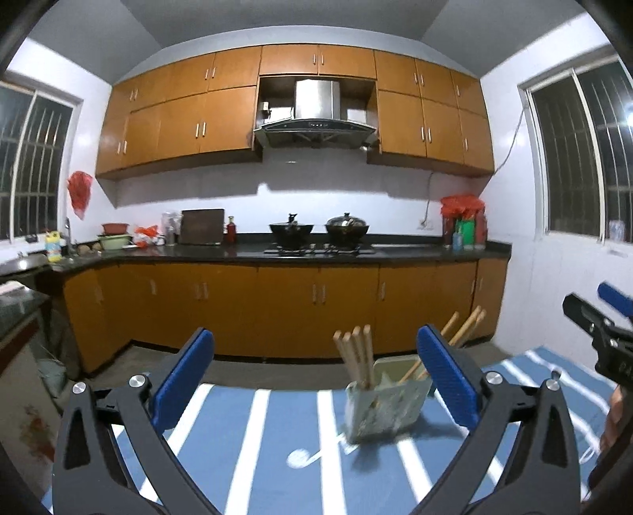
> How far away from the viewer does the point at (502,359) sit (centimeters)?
Estimated at 139.2 cm.
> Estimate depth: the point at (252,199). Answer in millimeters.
1980 mm or so.
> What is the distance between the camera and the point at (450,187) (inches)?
That's 80.1 in.
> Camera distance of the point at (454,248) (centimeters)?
The depth is 179.8 cm.
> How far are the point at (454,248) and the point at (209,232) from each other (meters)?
Somewhere around 2.071 m.
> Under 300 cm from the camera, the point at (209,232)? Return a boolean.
true
